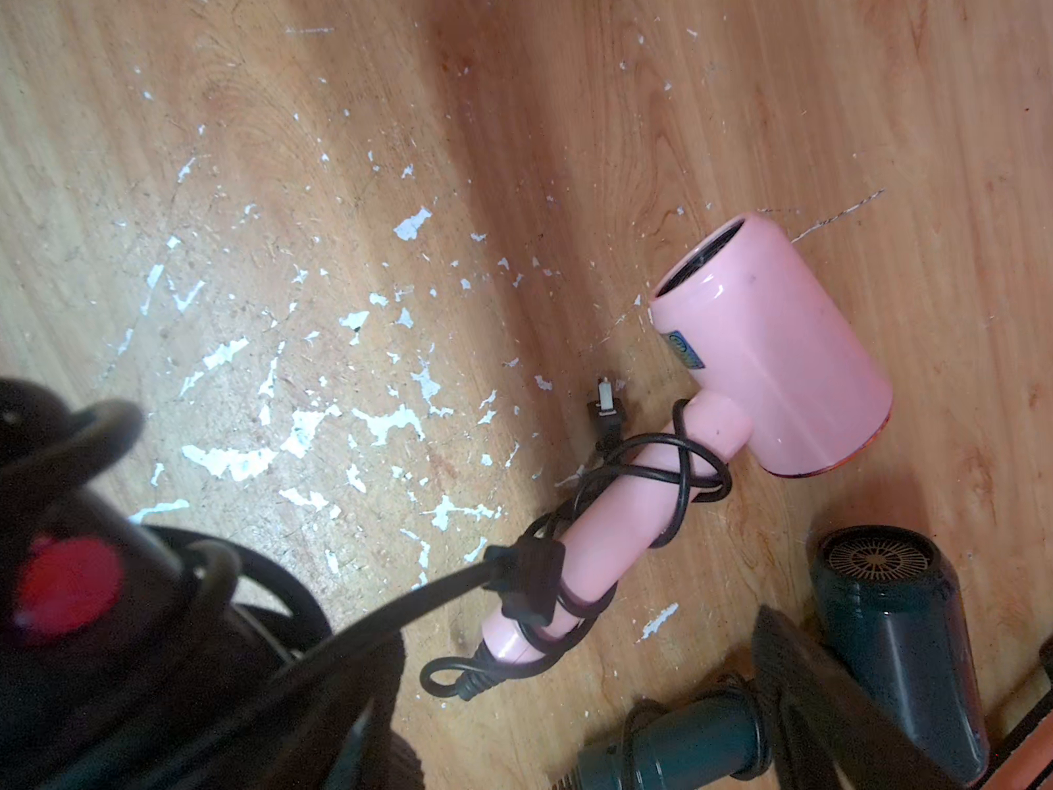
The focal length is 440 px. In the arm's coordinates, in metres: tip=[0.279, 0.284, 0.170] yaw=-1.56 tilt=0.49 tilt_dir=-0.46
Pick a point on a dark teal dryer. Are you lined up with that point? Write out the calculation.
Dark teal dryer: at (884, 614)
Where the gripper would land: (516, 472)
Gap right in the image ≈ 0.191 m
Gap up in the image ≈ -0.068 m
Image right, in the arm's axes = (cos(yaw), sin(yaw)) = (cos(-1.56), sin(-1.56)) = (0.011, -1.000)
Image up, in the arm's axes = (-sin(yaw), cos(yaw)) = (1.000, 0.011)
Move = gap right × image right + gap up × image up = 0.191 × (0.011, -1.000) + (-0.068) × (1.000, 0.011) = (-0.066, -0.192) m
New position = tip + move = (0.279, 0.284) + (-0.066, -0.192) = (0.213, 0.092) m
Distance to move = √((-0.066)² + (-0.192)²) = 0.203 m
Lined up (within 0.02 m)? 0.203 ≥ 0.02, so no
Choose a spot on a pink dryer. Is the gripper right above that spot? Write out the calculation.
Pink dryer: at (767, 343)
Where the gripper would land: (516, 472)
Gap right in the image ≈ 0.108 m
Gap up in the image ≈ 0.066 m
Image right, in the arm's axes = (cos(yaw), sin(yaw)) = (cos(-1.56), sin(-1.56)) = (0.011, -1.000)
Image up, in the arm's axes = (-sin(yaw), cos(yaw)) = (1.000, 0.011)
Move = gap right × image right + gap up × image up = 0.108 × (0.011, -1.000) + 0.066 × (1.000, 0.011) = (0.067, -0.107) m
New position = tip + move = (0.279, 0.284) + (0.067, -0.107) = (0.346, 0.177) m
Distance to move = √(0.067² + (-0.107)²) = 0.126 m
Lined up (within 0.02 m)? 0.126 ≥ 0.02, so no
